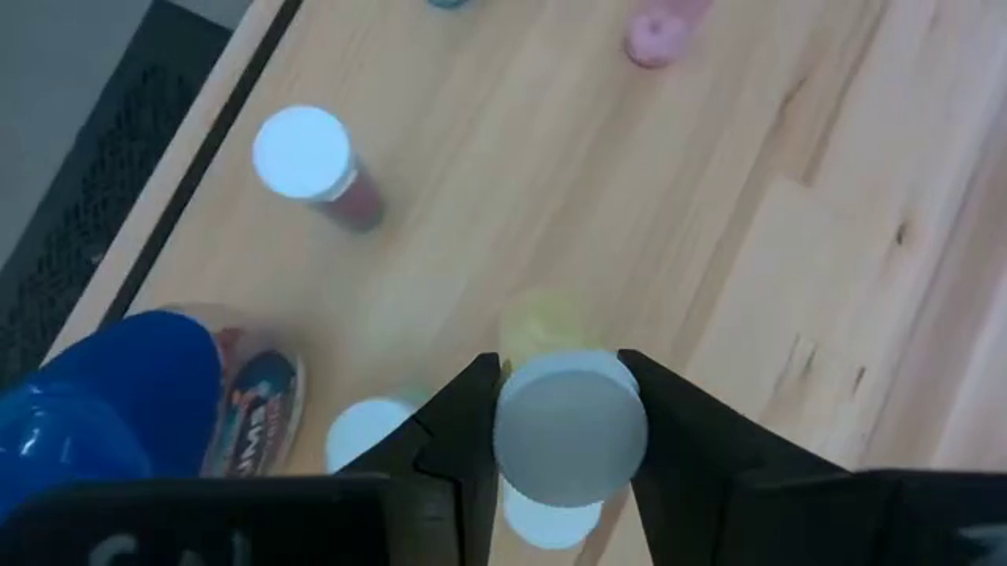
Input: Packing a shelf left to right in the order shown in the photo, does the white cap located at (302, 151) go in after or before the pink bottle located at (663, 47)? Format: JSON
Output: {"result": "before"}
Input: Moving from the pink bottle located at (663, 47) to the white cap located at (302, 151), does the horizontal pixel coordinate increase? Format: JSON
Output: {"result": "no"}
Input: With +z pointing forward from the camera, does the white cap located at (302, 151) have the lesser z coordinate compared with the pink bottle located at (663, 47)? Format: JSON
Output: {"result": "yes"}
